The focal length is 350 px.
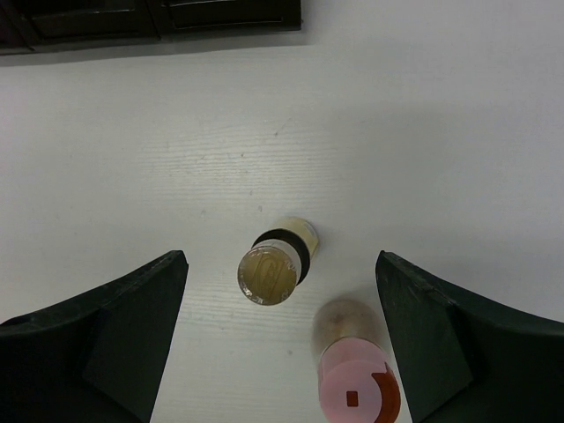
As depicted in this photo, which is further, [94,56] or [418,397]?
[94,56]

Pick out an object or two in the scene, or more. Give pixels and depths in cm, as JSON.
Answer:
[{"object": "pink jar", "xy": [357, 391], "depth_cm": 19.8}]

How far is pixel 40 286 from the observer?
13.25 inches

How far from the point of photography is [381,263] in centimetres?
14.0

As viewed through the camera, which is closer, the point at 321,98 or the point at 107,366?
the point at 107,366

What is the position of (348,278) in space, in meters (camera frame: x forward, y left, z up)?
(0.302, -0.061, -0.060)

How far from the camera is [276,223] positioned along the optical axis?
0.309 m

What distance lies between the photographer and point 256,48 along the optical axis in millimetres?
311

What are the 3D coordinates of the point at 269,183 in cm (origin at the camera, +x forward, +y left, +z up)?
(31.0, 0.9, 2.3)

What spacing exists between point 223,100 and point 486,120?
0.744 feet

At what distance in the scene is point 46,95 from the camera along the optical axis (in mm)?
335

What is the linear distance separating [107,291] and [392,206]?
24.9 centimetres

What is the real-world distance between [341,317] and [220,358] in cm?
11.7

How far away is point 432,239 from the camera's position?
29.4cm

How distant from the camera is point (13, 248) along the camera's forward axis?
34.0cm

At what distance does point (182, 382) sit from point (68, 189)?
213 mm

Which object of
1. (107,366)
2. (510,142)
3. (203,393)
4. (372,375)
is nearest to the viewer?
(107,366)

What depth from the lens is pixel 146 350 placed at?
0.355ft
